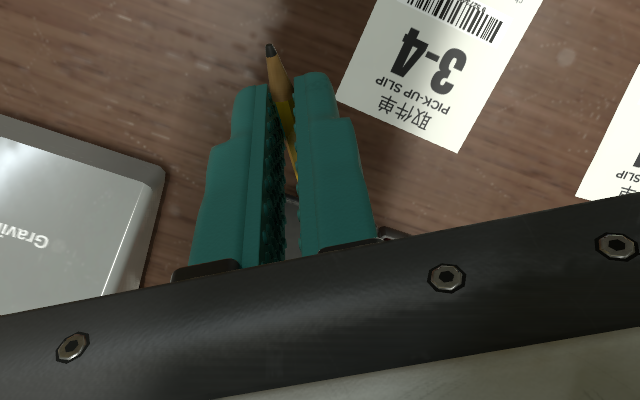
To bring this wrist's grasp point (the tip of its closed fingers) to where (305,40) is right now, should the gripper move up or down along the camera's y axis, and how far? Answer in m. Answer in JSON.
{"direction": "up", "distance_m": 0.058}

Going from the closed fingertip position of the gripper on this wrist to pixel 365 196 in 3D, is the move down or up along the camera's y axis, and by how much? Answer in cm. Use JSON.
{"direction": "down", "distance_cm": 2.8}

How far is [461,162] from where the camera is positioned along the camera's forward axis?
28.7 cm

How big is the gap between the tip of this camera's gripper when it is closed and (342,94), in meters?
0.129

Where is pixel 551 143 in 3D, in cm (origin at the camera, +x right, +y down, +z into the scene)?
(13.6, -3.3, 28.2)

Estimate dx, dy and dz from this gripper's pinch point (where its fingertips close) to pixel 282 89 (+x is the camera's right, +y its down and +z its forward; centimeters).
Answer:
(-0.1, -0.3, -1.1)

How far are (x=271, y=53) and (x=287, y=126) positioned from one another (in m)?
0.023

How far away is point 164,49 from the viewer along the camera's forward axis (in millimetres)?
266

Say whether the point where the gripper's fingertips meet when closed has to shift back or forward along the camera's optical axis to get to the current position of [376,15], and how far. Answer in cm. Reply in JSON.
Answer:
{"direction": "forward", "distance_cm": 10.8}

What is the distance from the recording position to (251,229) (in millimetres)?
95

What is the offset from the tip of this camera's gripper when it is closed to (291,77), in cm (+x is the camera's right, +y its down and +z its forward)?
(-0.6, -4.0, 12.1)

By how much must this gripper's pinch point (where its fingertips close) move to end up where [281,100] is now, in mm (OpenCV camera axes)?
(-1, 0, -10)

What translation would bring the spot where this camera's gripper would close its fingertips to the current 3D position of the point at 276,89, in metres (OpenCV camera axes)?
(-0.003, -0.003, -0.011)

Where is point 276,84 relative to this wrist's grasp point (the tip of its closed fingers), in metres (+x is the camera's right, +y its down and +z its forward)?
(-0.003, -0.004, -0.012)

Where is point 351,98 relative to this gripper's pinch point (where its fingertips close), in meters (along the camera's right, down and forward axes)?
(0.028, -0.029, 0.124)

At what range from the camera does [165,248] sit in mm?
311

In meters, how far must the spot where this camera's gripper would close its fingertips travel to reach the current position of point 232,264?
0.077

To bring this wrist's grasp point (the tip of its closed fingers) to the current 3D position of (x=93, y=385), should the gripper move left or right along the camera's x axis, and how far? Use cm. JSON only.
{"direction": "left", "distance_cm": 1.8}
